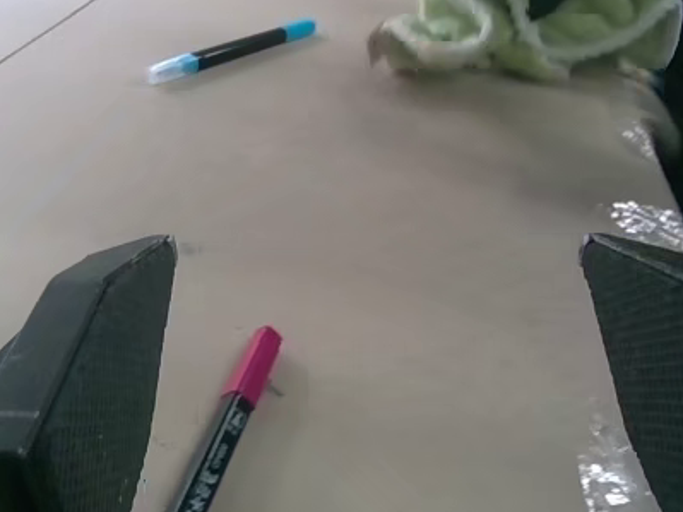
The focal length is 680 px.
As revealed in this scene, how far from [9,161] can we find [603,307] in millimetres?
242

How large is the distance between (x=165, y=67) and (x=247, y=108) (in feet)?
0.16

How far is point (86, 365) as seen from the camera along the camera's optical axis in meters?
0.07

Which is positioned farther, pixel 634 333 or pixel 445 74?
pixel 445 74

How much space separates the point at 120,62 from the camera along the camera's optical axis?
349 mm

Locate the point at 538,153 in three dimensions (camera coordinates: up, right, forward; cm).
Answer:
(5.4, 10.3, 35.5)

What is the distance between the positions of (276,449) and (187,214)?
103 millimetres

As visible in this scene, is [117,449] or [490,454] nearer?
[117,449]

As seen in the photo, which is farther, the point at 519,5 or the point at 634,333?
the point at 519,5

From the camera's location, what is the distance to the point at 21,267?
0.715ft

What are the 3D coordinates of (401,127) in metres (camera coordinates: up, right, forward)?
(0.066, 0.030, 0.345)

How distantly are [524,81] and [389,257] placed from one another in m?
0.22

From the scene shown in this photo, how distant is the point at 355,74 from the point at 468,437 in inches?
9.34

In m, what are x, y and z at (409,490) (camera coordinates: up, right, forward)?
(-0.063, 0.018, 0.188)

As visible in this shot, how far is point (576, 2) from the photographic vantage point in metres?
0.43

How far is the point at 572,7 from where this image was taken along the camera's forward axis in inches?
16.94

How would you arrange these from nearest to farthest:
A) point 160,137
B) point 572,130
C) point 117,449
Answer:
point 117,449 < point 160,137 < point 572,130

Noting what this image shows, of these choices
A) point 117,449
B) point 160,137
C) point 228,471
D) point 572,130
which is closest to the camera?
point 117,449

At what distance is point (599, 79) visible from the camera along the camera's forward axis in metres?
0.45

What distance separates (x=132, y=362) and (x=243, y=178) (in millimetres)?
206

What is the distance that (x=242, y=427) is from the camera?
19.1cm

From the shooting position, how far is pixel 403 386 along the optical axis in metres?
0.21

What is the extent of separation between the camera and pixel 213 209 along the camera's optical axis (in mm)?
260
